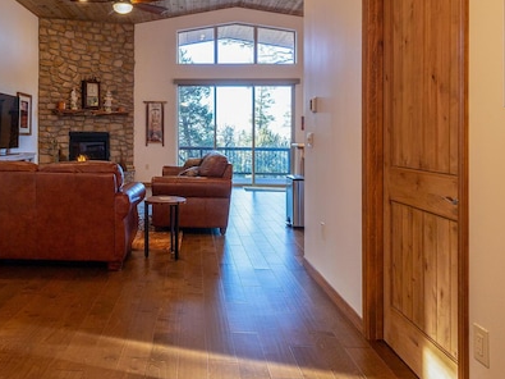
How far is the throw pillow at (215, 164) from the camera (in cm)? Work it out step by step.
Opposite edges: (199, 164), (228, 164)
Real size ≈ 35.8 cm
Size in the image = 228 - 199 = 29 px
Focal length ≈ 410 px
Depth = focal length × real size / size in the image = 410 × 35.8 / 29 = 506.1 cm
